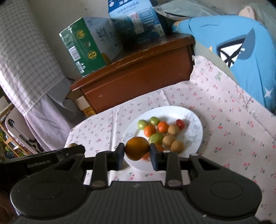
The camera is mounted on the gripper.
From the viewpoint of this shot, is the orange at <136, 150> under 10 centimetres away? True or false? False
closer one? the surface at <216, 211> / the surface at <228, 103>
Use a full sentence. Of the two, the surface at <216, 211> and the surface at <228, 103>, the one nearest the camera is the surface at <216, 211>.
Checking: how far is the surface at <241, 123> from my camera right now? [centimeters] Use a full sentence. The estimated depth of the surface at <241, 123> from the camera is 22.1 centimetres.
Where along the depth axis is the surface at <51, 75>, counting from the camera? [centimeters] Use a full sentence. Looking through the camera, the surface at <51, 75> is about 57.3 centimetres away.
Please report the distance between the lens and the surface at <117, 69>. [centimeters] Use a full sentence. The surface at <117, 69> appears at a camera distance of 41.2 centimetres.
